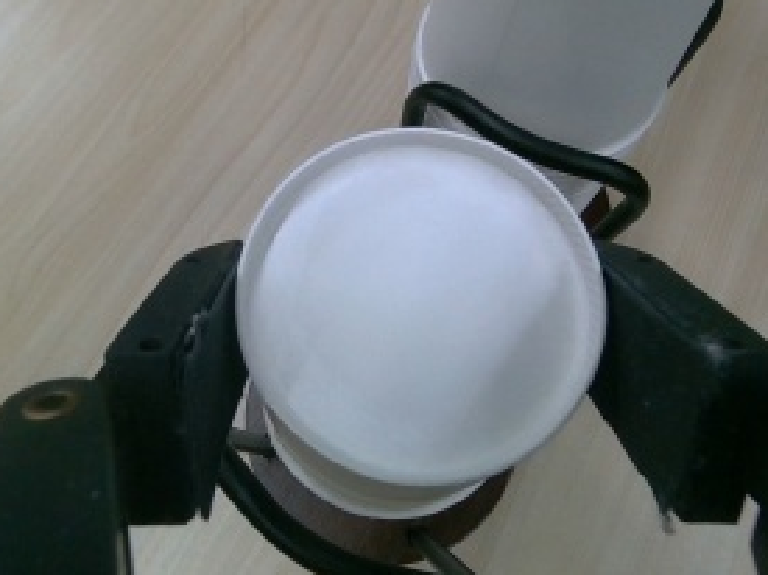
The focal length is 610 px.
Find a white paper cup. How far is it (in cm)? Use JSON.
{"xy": [423, 294], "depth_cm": 8.5}
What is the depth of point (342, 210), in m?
0.09
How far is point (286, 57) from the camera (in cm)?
31.3
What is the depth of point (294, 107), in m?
0.30
